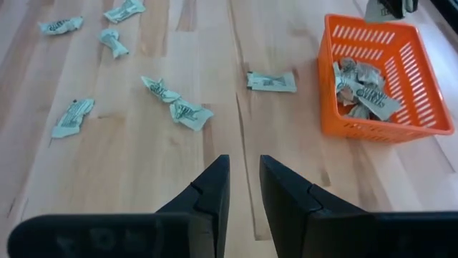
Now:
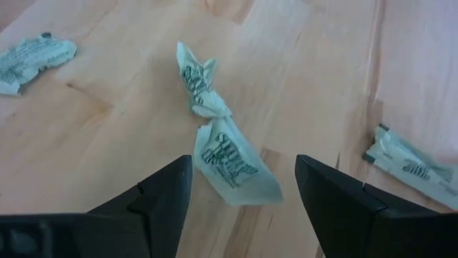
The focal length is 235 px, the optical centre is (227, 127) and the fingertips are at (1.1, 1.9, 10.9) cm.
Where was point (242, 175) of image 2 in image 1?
[195, 113]
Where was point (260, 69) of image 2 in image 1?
[185, 73]
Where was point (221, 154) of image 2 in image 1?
[183, 112]
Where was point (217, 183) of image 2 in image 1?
[187, 122]
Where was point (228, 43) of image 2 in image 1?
[164, 67]
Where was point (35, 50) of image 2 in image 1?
[77, 108]
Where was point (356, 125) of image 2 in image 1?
[239, 76]
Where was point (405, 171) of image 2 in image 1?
[264, 85]
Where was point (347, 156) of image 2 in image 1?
[240, 91]
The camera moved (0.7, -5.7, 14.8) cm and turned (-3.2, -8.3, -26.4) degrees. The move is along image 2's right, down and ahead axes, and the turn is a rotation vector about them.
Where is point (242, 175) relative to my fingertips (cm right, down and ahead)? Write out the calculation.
Same point in image 1: (195, 113)
Lens distortion: small
Corrected for the turn = (195, 113) rotated by (3.2, 8.3, 26.4) degrees = (240, 95)
Disparity in y = 95 - 175 = -80 px
Pixels from centre = 95 - 127 = -32 px
Depth = (focal length × move down - pixels from centre × move ahead) / disparity = (235 × (-5.7) - (-32) × 14.8) / (-80) = (-1339.5 - (-473.6)) / (-80) = -865.9 / (-80) = 10.8 cm
Right of the camera = (x - centre x) × depth / focal length = (242 - 227) × 10.8 / 235 = 0.7 cm
Down from the camera = (y - centre y) × depth / focal length = (175 - 127) × 10.8 / 235 = 2.2 cm
Offset = (right, down, depth) - fingertips = (0.7, 2.2, 10.8) - (1.1, 1.9, 10.9) = (-0.4, 0.3, -0.1) cm
Between the fingers? yes
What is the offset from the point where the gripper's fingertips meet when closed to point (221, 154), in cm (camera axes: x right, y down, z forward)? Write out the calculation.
Same point in image 1: (183, 112)
Lens distortion: small
Corrected for the turn = (183, 112) rotated by (3.2, 8.3, 26.4) degrees = (230, 89)
Disparity in y = 89 - 154 = -65 px
Pixels from centre = 89 - 127 = -38 px
Depth = (focal length × move down - pixels from centre × move ahead) / disparity = (235 × (-5.7) - (-38) × 14.8) / (-65) = (-1339.5 - (-562.4)) / (-65) = -777.1 / (-65) = 12.0 cm
Right of the camera = (x - centre x) × depth / focal length = (221 - 227) × 12.0 / 235 = -0.3 cm
Down from the camera = (y - centre y) × depth / focal length = (154 - 127) × 12.0 / 235 = 1.4 cm
Offset = (right, down, depth) - fingertips = (-0.3, 1.4, 12.0) - (1.1, 1.9, 10.9) = (-1.4, -0.5, 1.1) cm
Between the fingers? maybe
